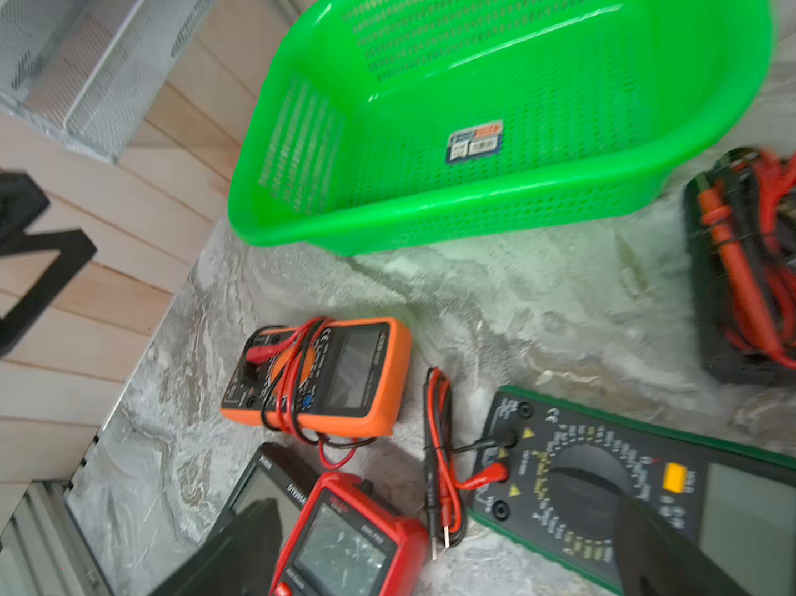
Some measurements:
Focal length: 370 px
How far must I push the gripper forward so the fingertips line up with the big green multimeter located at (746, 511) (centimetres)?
5.6cm
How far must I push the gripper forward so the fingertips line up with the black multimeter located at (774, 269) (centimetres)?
11.7cm
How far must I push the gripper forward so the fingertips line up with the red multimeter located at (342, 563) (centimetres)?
7.4cm
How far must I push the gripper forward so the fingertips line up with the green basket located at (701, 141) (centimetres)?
12.4cm
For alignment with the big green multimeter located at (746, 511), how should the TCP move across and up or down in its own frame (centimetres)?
right 13.8cm and down 6.9cm
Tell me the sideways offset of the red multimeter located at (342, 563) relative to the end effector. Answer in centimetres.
left 6.7cm
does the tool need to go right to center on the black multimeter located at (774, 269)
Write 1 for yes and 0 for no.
1
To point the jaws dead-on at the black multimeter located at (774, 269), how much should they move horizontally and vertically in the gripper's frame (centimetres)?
right 16.3cm and up 2.1cm
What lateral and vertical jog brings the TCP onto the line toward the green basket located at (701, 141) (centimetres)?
right 11.4cm and up 7.6cm
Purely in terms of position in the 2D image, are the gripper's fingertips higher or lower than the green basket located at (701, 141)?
lower
